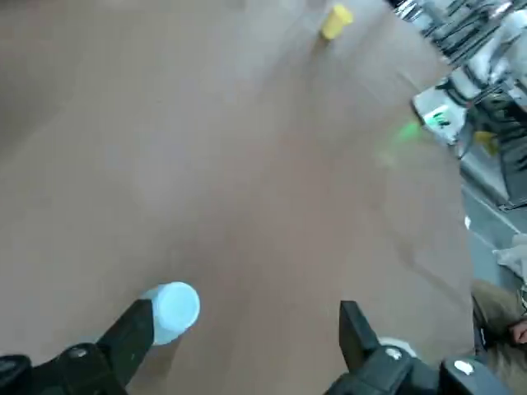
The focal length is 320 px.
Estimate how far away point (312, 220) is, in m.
0.67
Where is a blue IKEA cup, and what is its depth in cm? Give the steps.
Position in the image: (168, 311)
Opposite edges: (168, 283), (179, 335)
Span in pixels = √((179 − 168)² + (335 − 283)²) = 53 px
True span ≈ 6.3 cm
Distance = focal length × true span / span in pixels = 320 × 6.3 / 53 = 38.0 cm
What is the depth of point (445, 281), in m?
0.81
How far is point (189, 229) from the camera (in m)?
0.52
